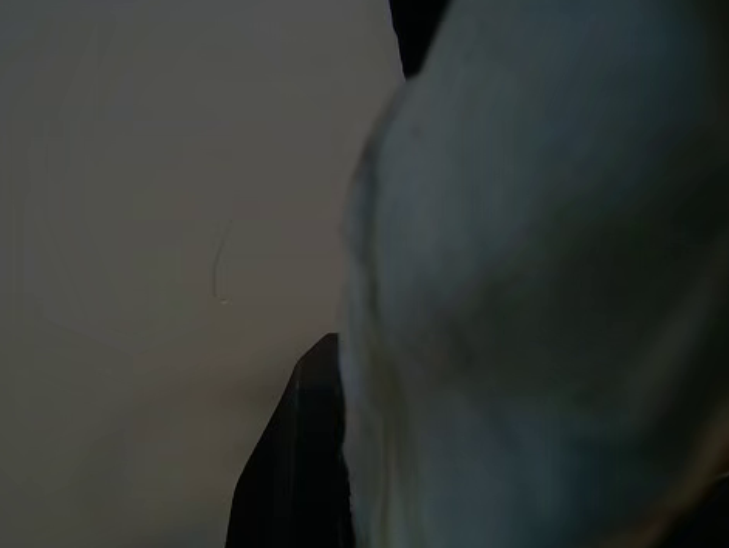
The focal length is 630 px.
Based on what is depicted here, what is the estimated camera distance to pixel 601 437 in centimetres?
7.7

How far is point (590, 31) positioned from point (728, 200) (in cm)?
2.9

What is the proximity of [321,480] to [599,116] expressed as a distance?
57 mm

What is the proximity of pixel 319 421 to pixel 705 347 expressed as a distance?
0.053 meters

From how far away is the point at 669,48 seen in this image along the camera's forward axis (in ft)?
0.264

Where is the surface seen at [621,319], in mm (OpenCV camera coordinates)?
(33, 6, 82)

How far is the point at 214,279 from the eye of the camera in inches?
12.40

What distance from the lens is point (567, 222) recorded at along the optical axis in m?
0.082

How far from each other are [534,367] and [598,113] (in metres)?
0.034

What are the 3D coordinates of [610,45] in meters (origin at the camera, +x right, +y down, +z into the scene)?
(0.031, -0.029, 0.082)

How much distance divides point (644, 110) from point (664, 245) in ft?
0.057

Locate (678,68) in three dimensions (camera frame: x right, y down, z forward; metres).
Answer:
(0.039, -0.026, 0.081)

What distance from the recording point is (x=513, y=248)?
82mm

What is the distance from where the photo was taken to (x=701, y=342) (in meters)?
0.086

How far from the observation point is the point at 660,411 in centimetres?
8.3

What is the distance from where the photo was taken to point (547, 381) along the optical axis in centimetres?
7.7

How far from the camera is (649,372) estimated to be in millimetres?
82
